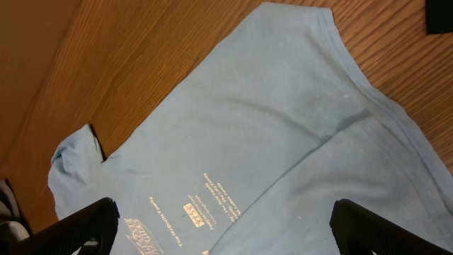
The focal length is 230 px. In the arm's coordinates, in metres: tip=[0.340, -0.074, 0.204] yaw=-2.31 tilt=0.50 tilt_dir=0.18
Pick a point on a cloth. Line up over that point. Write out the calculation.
Cloth: pixel (274, 137)
Where the gripper would land: (292, 133)
Offset right in the image ≈ -0.022 m
Offset up in the image ≈ -0.007 m
Image right, in the arm's axes = (cos(yaw), sin(yaw)) = (cos(-2.31), sin(-2.31)) = (-0.674, -0.739)
Image up, in the arm's axes = (-sin(yaw), cos(yaw)) = (0.739, -0.674)
Move = offset right × image right + offset up × image up = -0.022 × (-0.674, -0.739) + (-0.007) × (0.739, -0.674) = (0.010, 0.021) m
Goal = tip + move = (0.340, -0.074) + (0.010, 0.021) = (0.350, -0.053) m
Length of the move = √(0.010² + 0.021²) = 0.023 m
Lined up before the move (within 0.02 m)? 0.023 ≥ 0.02, so no
